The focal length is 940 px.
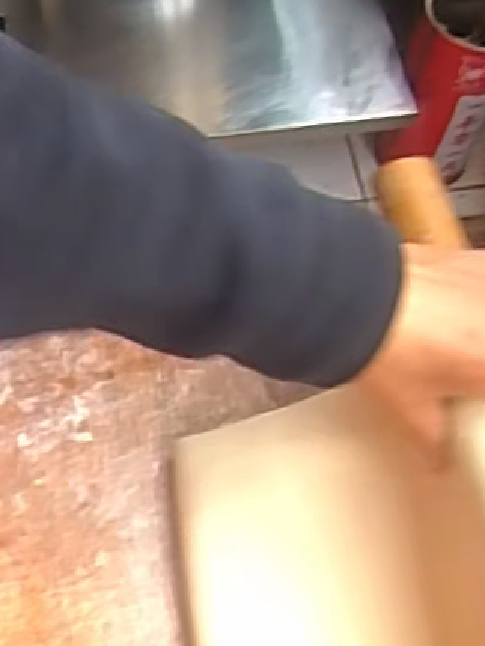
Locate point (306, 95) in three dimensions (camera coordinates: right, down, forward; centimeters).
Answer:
(4.1, -14.5, 59.0)

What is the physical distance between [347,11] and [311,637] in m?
0.390

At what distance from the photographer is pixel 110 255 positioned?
343mm

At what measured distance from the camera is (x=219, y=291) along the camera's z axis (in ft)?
1.185

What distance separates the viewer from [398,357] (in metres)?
0.404

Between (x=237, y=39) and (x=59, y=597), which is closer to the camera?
(x=59, y=597)

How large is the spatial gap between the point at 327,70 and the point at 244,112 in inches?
2.43

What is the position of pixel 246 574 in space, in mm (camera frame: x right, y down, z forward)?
(1, 130, 516)

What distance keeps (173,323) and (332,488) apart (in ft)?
0.538

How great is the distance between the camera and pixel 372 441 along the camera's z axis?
1.623 ft

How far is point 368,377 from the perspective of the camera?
41.1 centimetres

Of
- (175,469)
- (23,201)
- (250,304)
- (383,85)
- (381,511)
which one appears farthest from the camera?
(383,85)

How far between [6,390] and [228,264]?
268mm

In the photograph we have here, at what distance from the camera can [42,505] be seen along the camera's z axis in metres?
0.549

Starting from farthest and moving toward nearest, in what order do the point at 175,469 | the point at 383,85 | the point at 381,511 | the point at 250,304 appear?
the point at 383,85 → the point at 175,469 → the point at 381,511 → the point at 250,304

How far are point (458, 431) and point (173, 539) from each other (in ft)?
0.604

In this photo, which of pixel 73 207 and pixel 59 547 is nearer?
pixel 73 207

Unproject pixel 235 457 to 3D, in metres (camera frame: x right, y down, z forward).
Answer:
(-0.004, 0.071, 0.525)

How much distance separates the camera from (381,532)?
491mm

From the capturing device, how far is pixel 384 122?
1.946ft

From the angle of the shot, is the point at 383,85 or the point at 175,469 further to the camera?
the point at 383,85

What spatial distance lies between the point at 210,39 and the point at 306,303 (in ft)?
1.036

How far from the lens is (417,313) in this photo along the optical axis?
40.3cm
